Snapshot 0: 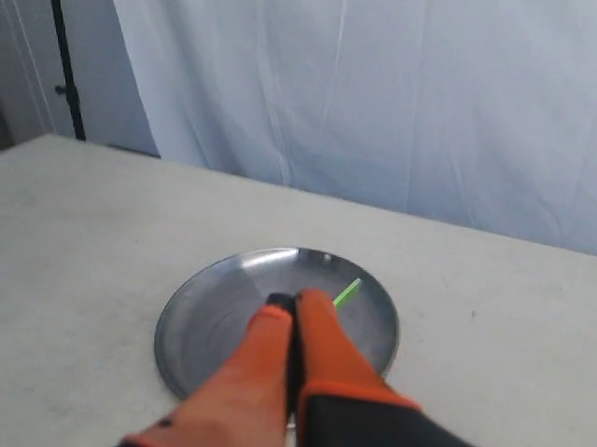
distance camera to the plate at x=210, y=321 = 20.3 in.
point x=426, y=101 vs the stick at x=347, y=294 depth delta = 7.4 in.
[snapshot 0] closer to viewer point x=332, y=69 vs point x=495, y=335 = Point x=495, y=335.
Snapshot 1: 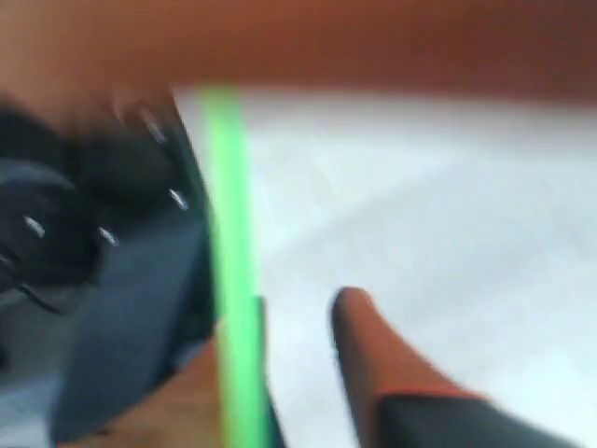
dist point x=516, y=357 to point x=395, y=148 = 6.5 in.
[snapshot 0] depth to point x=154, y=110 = 39.3 in.
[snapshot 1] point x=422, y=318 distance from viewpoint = 12.1 in.
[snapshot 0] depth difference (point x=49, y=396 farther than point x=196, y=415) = 14.7 in.
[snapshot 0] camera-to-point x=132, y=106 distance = 45.9 in.
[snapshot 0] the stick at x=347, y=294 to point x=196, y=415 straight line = 19.2 in.
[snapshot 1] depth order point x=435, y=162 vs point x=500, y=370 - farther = Point x=435, y=162.
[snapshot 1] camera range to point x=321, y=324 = 12.9 in.
